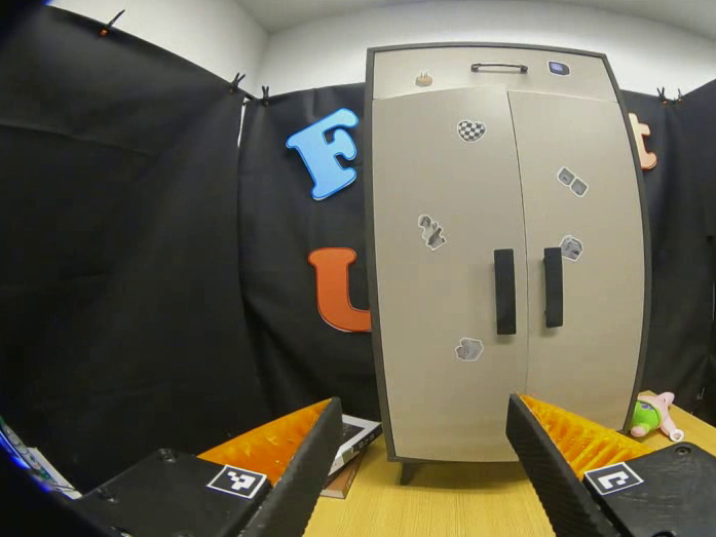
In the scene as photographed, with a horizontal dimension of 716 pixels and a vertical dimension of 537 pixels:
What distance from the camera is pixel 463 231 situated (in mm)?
485

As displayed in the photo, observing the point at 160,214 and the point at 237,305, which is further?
the point at 237,305

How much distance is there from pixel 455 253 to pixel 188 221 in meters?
0.84

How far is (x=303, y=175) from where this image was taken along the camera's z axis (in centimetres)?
112.7

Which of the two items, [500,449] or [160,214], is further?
[160,214]

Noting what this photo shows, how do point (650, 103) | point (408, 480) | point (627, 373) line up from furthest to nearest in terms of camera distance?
1. point (650, 103)
2. point (408, 480)
3. point (627, 373)

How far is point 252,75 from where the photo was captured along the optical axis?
1.40m

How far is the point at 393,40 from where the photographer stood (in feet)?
4.21

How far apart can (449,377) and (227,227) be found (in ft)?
3.06

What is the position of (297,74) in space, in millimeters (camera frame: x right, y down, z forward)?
(-372, -1098, 1388)

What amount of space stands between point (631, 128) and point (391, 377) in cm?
69.4

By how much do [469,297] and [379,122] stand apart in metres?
0.38

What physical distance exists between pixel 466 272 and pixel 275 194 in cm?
86.0

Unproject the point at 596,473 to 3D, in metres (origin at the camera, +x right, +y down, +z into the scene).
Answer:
(0.062, 0.069, 0.057)

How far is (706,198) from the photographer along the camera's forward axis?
0.71 m

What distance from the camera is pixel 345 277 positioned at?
3.571ft

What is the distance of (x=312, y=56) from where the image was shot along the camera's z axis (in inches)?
54.53

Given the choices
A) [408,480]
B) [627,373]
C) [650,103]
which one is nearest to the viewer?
[627,373]

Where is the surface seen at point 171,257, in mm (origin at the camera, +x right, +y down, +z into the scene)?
(-572, -34, 879)

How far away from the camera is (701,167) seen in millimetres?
714

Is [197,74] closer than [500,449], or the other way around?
[500,449]

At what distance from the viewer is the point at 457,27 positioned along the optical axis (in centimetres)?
119.4

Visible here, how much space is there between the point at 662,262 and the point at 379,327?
1.09 m
